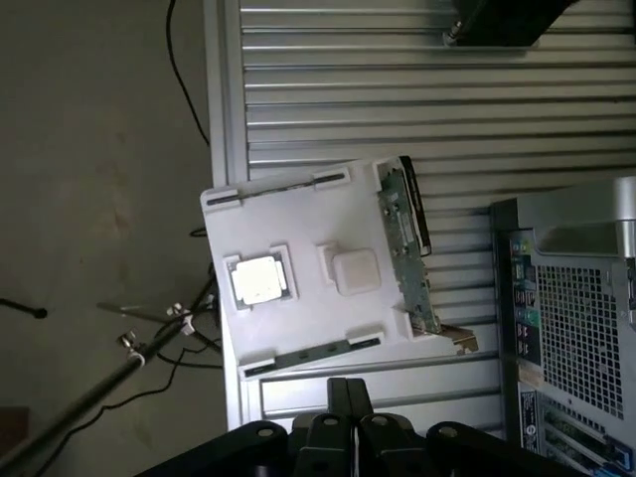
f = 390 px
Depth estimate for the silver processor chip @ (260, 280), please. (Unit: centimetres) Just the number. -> 38.1
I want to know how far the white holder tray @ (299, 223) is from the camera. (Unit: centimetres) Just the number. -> 39.8
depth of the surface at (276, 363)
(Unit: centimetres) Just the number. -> 38.3
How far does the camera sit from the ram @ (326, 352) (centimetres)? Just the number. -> 38.6
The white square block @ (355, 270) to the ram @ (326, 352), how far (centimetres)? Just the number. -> 15.5
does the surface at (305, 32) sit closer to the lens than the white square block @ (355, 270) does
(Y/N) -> N
